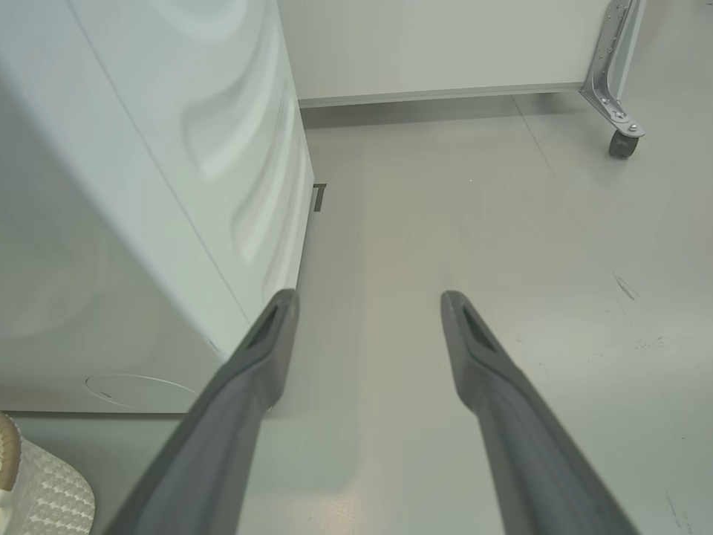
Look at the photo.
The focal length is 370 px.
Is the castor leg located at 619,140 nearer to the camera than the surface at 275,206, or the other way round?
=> Closer: the surface at 275,206
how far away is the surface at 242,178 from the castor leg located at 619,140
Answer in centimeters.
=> Best guess: 72.0 cm.
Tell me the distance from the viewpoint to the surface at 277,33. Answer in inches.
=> About 19.8 in.
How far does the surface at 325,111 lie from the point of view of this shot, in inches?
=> 39.8 in, roughly.
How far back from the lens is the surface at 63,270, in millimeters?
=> It's 209 mm away.
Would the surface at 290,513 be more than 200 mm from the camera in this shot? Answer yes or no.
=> Yes
